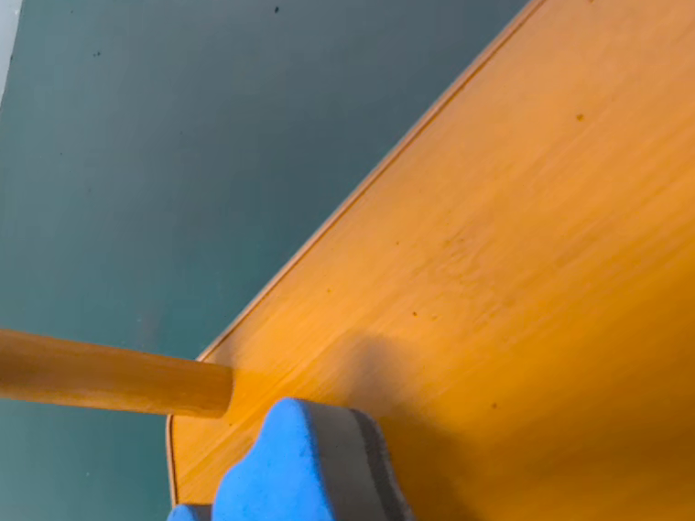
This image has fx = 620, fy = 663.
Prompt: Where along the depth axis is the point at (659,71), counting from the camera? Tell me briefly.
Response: Around 4.5 inches.

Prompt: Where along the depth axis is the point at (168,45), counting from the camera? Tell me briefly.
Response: Around 12.2 inches.

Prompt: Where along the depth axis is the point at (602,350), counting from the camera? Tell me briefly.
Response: Around 4.2 inches.

